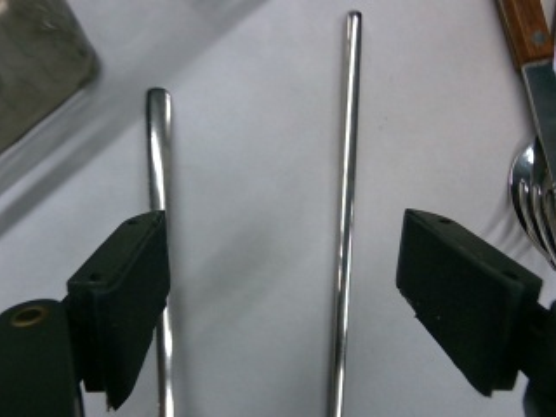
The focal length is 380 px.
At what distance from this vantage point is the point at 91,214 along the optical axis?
14.8cm

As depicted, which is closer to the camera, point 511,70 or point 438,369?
point 438,369

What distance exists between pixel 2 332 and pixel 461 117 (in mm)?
183

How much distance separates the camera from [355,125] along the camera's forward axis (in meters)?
0.17

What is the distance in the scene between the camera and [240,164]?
0.521 feet

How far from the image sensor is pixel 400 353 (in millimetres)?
157

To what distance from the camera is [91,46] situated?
0.514 ft

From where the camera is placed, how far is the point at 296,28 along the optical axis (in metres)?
0.17

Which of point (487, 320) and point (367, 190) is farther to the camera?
point (367, 190)

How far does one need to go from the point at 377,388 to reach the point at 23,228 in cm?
15.6

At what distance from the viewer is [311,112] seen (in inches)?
6.53

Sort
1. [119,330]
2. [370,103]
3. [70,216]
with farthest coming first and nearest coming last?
[370,103] → [70,216] → [119,330]

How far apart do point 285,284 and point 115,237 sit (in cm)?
8.6

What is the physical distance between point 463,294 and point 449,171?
0.337 feet

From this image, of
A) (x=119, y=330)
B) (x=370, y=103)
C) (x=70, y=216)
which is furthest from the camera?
(x=370, y=103)

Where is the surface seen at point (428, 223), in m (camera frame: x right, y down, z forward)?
(0.036, 0.004, 0.093)

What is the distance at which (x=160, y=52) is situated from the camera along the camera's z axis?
0.528ft

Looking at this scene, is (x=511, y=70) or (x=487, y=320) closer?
(x=487, y=320)

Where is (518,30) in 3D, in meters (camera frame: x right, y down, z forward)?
(0.106, -0.079, 0.173)

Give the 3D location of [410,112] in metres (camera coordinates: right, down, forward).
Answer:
(0.059, -0.043, 0.172)

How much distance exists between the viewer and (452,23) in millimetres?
180

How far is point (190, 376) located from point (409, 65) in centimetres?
16.4

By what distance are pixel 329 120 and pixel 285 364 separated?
0.339 feet
